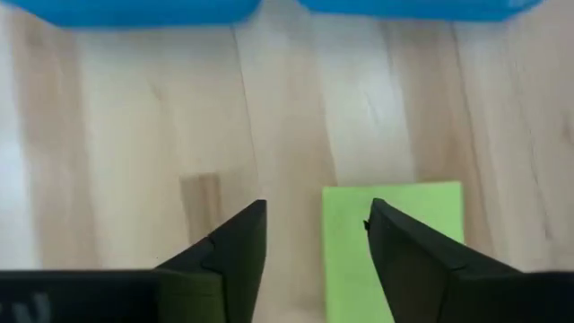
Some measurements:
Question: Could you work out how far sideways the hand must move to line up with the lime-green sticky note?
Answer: right by 6.2 cm

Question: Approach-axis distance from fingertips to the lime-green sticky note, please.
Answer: 3.9 cm

